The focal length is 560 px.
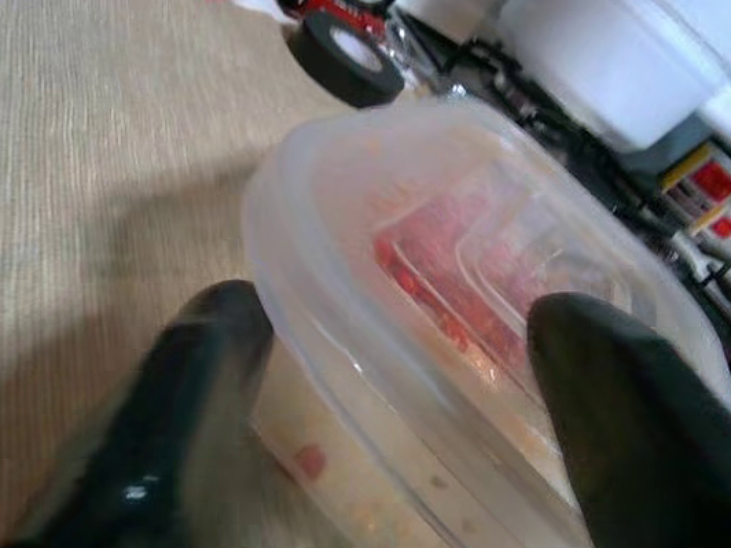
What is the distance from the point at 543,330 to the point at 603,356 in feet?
0.06

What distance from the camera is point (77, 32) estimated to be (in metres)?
0.20

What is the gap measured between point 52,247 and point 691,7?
0.45 metres

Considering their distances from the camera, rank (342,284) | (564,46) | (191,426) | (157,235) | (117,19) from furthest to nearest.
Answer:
(564,46), (117,19), (157,235), (342,284), (191,426)

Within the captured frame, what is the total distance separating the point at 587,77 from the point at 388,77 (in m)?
0.20

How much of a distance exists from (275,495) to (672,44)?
1.448 ft

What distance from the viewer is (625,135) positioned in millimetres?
469

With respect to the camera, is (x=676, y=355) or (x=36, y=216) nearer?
(x=676, y=355)

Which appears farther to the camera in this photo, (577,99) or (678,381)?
(577,99)

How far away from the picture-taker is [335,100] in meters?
0.30

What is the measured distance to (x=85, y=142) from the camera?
0.16 metres

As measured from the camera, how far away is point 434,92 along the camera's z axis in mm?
414

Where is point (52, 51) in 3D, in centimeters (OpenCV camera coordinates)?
(-10.4, -7.4, 18.2)

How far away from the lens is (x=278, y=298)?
3.89 inches

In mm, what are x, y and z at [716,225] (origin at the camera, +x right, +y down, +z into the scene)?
(422, -58, 678)

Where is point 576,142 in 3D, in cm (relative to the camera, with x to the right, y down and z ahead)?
(18.2, -11.4, 48.5)

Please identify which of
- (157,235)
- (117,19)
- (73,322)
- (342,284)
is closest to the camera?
(342,284)

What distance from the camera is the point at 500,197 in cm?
20.0

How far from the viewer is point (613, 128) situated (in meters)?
0.46

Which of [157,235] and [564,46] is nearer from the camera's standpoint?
[157,235]

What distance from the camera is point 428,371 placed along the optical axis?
0.09m

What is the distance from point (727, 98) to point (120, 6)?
19.81 inches

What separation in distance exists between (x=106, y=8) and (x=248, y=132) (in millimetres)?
75
